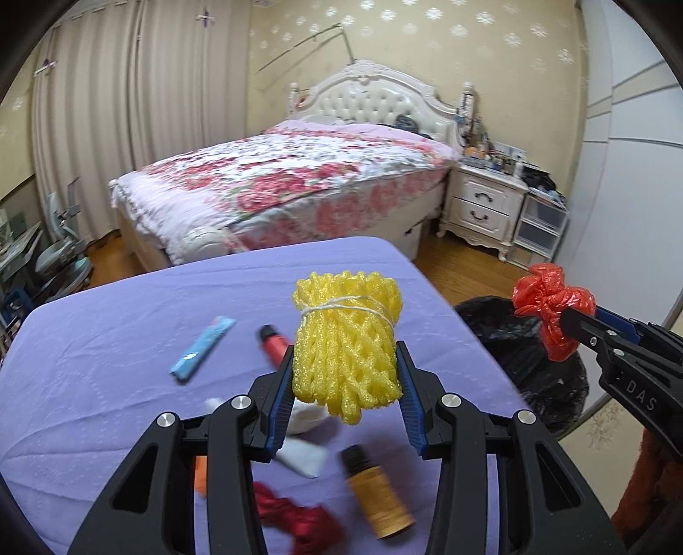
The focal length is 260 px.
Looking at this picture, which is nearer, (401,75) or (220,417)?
(220,417)

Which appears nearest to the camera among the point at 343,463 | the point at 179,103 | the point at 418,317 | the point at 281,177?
the point at 343,463

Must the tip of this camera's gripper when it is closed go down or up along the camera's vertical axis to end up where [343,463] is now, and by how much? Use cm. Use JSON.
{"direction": "down", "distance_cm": 8.1}

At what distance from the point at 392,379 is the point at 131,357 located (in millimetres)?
276

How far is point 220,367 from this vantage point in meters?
0.213

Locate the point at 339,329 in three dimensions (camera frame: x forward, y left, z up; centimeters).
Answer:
(10.4, 0.2, -1.7)

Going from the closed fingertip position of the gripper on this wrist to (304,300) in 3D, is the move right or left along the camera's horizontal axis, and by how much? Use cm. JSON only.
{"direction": "left", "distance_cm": 1.9}

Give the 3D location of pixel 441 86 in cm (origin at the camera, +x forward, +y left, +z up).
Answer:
(151.8, -75.9, 158.3)

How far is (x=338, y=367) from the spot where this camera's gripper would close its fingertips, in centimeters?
3.6

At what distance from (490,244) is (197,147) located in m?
2.894

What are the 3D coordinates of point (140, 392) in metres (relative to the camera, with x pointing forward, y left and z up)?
(0.176, 0.194, -0.100)

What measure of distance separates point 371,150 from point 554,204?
3.950 ft

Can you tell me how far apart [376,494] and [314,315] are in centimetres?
11.8

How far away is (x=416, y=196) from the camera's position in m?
1.218

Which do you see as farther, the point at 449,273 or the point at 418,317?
the point at 449,273

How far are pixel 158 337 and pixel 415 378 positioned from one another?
0.275 m

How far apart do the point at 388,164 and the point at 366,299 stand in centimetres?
99.1

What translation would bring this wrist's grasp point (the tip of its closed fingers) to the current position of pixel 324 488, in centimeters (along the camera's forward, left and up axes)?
(0.8, 1.4, -10.1)

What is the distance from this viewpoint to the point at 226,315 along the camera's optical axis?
0.874 feet

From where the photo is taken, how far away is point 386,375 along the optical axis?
0.092 metres

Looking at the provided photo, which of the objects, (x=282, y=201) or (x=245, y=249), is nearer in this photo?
(x=245, y=249)

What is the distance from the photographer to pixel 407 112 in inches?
67.66

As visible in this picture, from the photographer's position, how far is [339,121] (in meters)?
1.940

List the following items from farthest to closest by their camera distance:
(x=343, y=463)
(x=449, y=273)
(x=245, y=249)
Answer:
(x=449, y=273) > (x=245, y=249) > (x=343, y=463)

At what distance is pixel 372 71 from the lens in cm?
166.3

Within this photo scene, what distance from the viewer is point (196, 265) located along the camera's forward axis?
34.1 cm

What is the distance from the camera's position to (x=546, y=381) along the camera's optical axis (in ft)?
1.105
